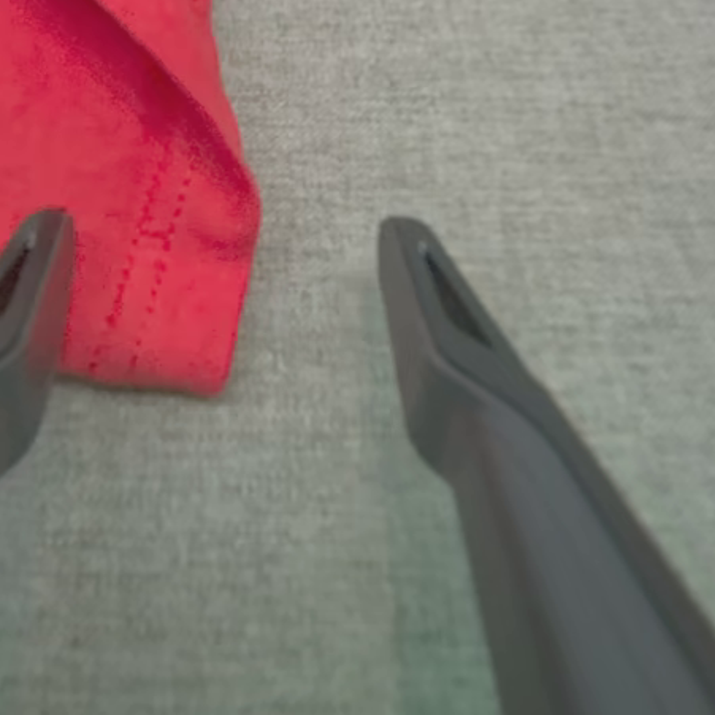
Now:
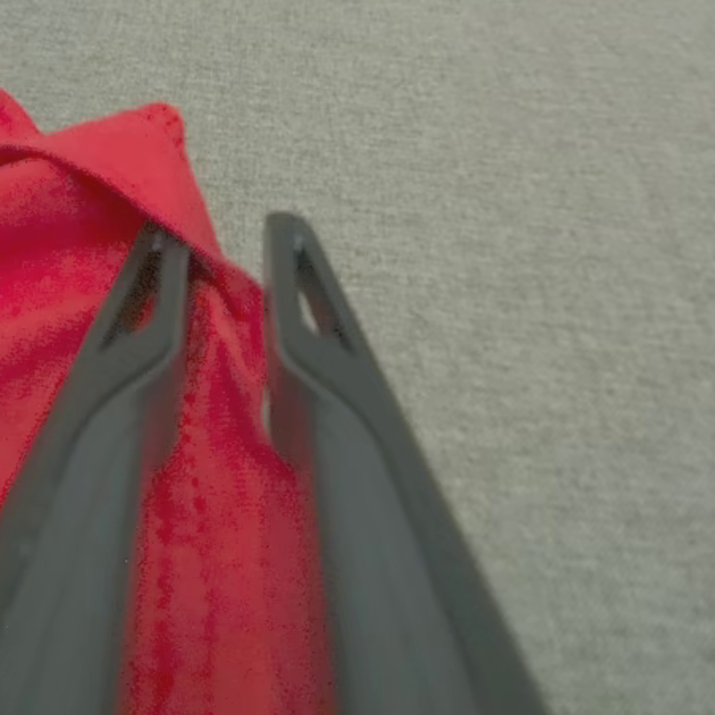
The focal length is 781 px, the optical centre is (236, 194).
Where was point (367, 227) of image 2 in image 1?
out of view
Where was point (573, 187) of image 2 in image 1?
out of view
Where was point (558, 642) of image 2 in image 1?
out of view
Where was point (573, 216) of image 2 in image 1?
out of view
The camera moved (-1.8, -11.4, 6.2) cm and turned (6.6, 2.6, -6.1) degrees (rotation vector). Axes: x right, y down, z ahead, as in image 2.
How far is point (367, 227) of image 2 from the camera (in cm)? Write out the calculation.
Match in image 1: out of view, so can't triangulate
Estimated depth ≈ 17.1 cm
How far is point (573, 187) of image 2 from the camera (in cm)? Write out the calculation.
Match in image 1: out of view, so can't triangulate
Estimated depth ≈ 18.7 cm
